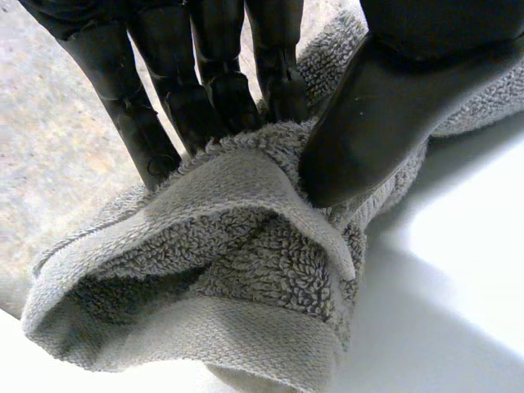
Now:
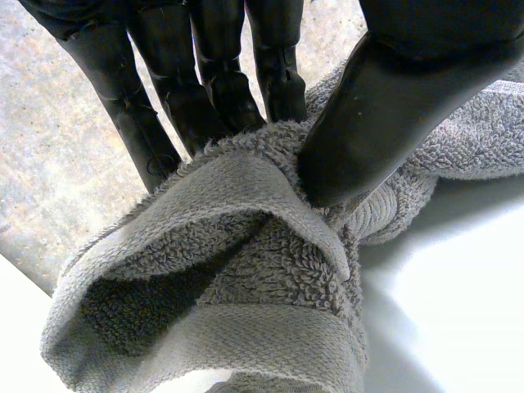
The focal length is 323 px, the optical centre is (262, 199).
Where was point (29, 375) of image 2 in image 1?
out of view
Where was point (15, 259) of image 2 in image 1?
[6, 303]
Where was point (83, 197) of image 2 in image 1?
[71, 227]
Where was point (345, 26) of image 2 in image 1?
[323, 8]
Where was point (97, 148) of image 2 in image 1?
[78, 173]
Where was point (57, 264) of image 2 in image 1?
hidden
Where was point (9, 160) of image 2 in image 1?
out of view
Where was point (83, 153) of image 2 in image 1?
[64, 180]
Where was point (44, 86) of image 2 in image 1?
[10, 114]
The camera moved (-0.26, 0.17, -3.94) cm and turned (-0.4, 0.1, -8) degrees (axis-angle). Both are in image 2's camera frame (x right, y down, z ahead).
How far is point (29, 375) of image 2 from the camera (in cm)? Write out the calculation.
Same point in image 1: out of view, so can't triangulate
Depth by eye ≈ 37.9 cm
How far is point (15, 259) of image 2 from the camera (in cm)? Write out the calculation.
Same point in image 1: (6, 303)
Lens distortion: small
With the camera's turn undone = (6, 303) rotated by (0.4, -0.1, 8) degrees = (-6, 264)
Parallax in x = -6 − 15 = -21 px
Pixels from centre = -6 − 262 = -268 px
Depth = (focal length × move right − pixels from centre × move ahead) / parallax = (323 × (-0.26) − (-268) × (-3.94)) / (-21) = (-83.98 − 1055.92) / (-21) = -1139.9 / (-21) = 54.3 cm
